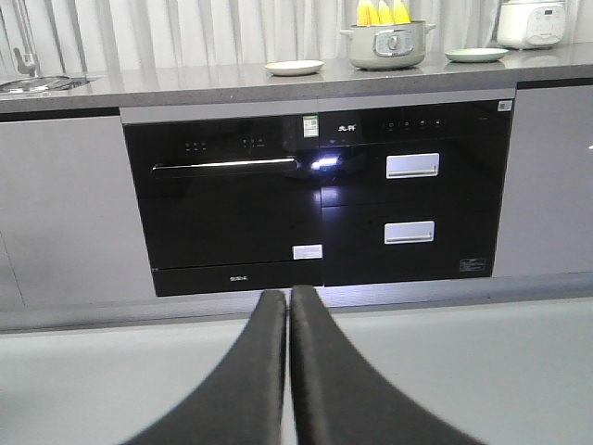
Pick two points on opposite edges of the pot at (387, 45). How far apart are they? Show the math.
Real size ≈ 22.9 cm
Opposite edges: (350, 48), (424, 43)
Size in the image = √((424 − 350)² + (48 − 43)²) = 74 px
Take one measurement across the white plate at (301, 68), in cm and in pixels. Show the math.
Real size ≈ 17.6 cm
Opposite edges: (266, 68), (320, 68)
Size in the image = 320 − 266 = 54 px
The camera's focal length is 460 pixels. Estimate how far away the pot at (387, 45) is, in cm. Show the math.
Depth = focal length × real size / size in the image = 460 × 22.9 / 74 = 142.4 cm
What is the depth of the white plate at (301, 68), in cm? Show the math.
Depth = focal length × real size / size in the image = 460 × 17.6 / 54 = 149.9 cm
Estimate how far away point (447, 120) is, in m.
1.397
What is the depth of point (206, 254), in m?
1.551
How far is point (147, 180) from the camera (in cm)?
143.6
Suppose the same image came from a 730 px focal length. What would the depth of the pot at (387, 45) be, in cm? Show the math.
Depth = focal length × real size / size in the image = 730 × 22.9 / 74 = 225.9 cm
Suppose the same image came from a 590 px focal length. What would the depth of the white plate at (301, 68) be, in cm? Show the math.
Depth = focal length × real size / size in the image = 590 × 17.6 / 54 = 192.3 cm
